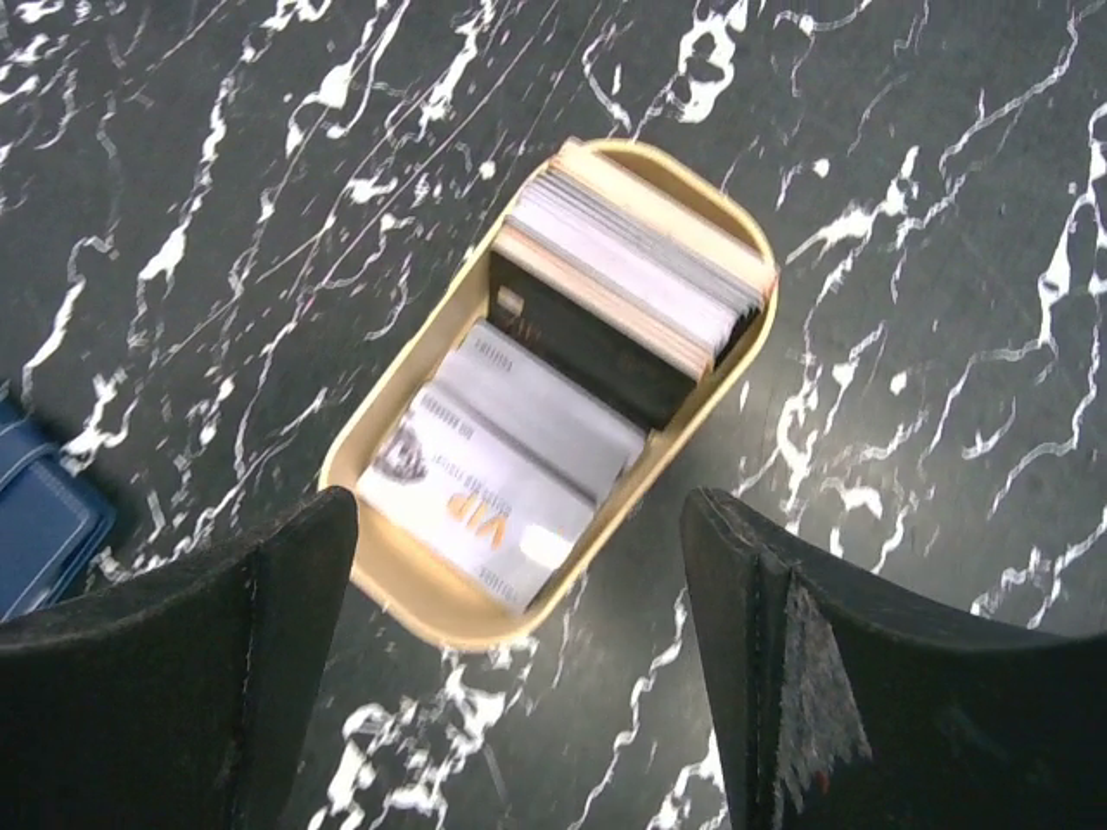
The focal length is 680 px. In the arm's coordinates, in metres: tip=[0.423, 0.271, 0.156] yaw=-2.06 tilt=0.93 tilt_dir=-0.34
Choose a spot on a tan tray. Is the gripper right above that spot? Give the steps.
Tan tray: pixel (443, 609)
Going straight down, the gripper lands at: (584, 475)
Offset right in the picture ≈ -0.053 m
Offset up in the picture ≈ -0.052 m
Picture right, in the arm's axes = (cos(yaw), sin(yaw)) = (cos(-2.06), sin(-2.06)) = (-0.470, -0.883)
Picture up, in the arm's axes = (-sin(yaw), cos(yaw)) = (0.883, -0.470)
Move = offset right × picture right + offset up × picture up = -0.053 × (-0.470, -0.883) + (-0.052) × (0.883, -0.470) = (-0.021, 0.071) m
Target = tip + move = (0.423, 0.271) + (-0.021, 0.071) = (0.402, 0.342) m
Distance to move = √((-0.021)² + 0.071²) = 0.074 m
Lined up (within 0.02 m)? 0.074 ≥ 0.02, so no
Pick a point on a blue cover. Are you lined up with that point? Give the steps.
Blue cover: pixel (56, 519)
Going straight down, the gripper lands at: (584, 475)
Offset right in the picture ≈ -0.237 m
Offset up in the picture ≈ -0.022 m
Picture right, in the arm's axes = (cos(yaw), sin(yaw)) = (cos(-2.06), sin(-2.06)) = (-0.470, -0.883)
Picture up, in the arm's axes = (-sin(yaw), cos(yaw)) = (0.883, -0.470)
Move = offset right × picture right + offset up × picture up = -0.237 × (-0.470, -0.883) + (-0.022) × (0.883, -0.470) = (0.092, 0.220) m
Target = tip + move = (0.423, 0.271) + (0.092, 0.220) = (0.515, 0.491) m
Distance to move = √(0.092² + 0.220²) = 0.238 m
Lined up (within 0.02 m)? 0.238 ≥ 0.02, so no
